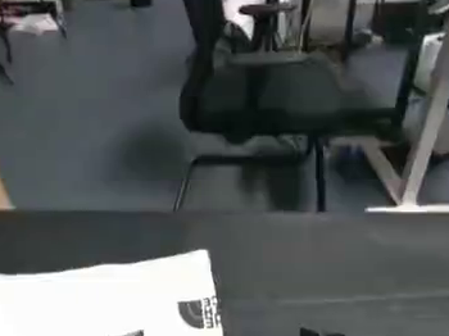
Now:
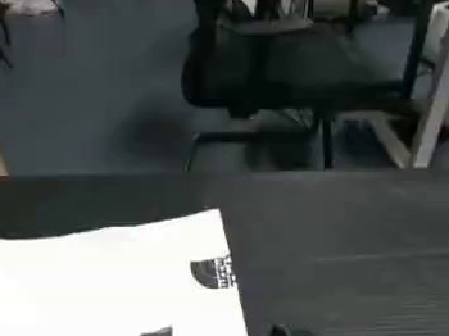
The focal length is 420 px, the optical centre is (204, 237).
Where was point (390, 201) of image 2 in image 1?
[369, 246]
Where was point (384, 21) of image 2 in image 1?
[377, 48]
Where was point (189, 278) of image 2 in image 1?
[176, 318]
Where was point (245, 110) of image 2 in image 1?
[241, 137]
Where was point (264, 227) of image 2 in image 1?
[250, 268]
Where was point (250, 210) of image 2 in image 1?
[237, 251]
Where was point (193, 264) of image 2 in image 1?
[180, 304]
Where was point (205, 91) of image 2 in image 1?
[202, 118]
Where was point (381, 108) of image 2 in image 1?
[373, 133]
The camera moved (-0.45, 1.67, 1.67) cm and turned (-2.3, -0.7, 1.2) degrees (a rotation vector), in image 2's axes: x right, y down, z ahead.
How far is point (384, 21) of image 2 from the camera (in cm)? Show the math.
Same point in image 1: (377, 48)
Lens distortion: small
Corrected for the turn = (377, 48) rotated by (2.3, 0.7, -1.2) degrees = (382, 23)
Shift in x = 382 − 384 = -2 px, too small to triangulate
Depth by eye ≈ 285.6 cm
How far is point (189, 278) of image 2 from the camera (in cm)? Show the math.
Same point in image 1: (176, 318)
Lens distortion: small
Corrected for the turn = (176, 318) rotated by (2.3, 0.7, -1.2) degrees = (183, 301)
Shift in y = 301 − 278 = 23 px
Pixels from centre = 301 − 237 = 64 px
Depth = (focal length × move down − pixels from centre × move ahead) / shift = (420 × 1.67 − 64 × 1.67) / 23 = (701.4 − 106.88) / 23 = 594.52 / 23 = 25.8 cm
